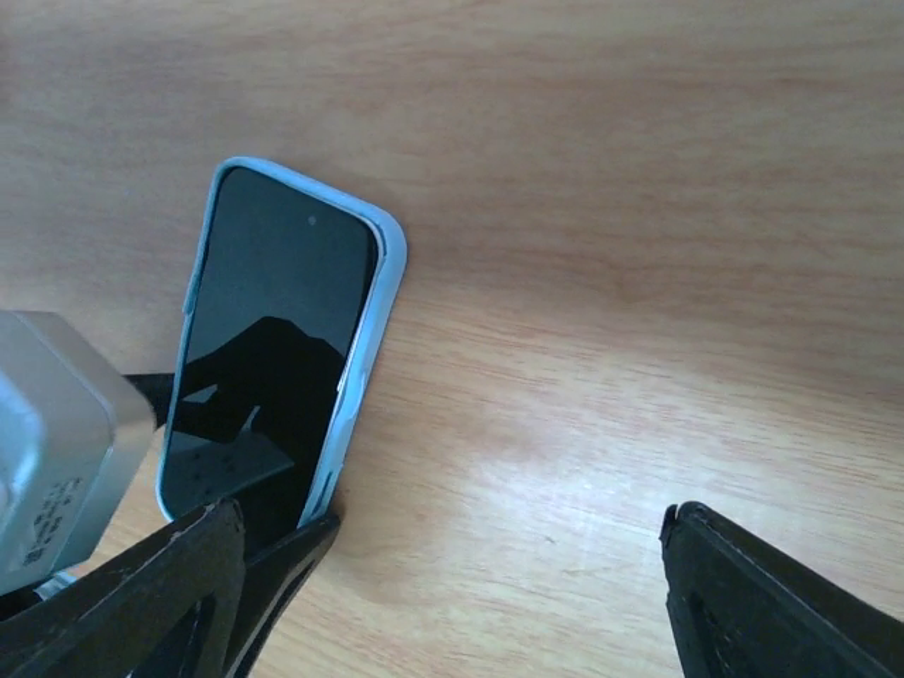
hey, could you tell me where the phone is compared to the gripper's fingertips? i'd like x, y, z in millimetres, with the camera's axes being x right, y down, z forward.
(-49, -57, 85)

